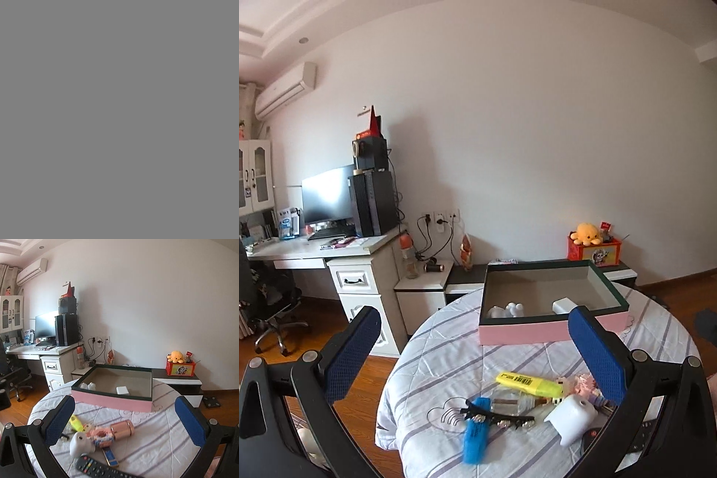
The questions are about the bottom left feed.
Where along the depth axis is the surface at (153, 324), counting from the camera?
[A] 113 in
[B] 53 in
[B]
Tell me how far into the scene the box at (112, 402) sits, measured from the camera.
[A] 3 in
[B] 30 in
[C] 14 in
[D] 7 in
[C]
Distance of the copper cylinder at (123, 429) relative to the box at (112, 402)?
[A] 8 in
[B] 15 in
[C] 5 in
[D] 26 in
[C]
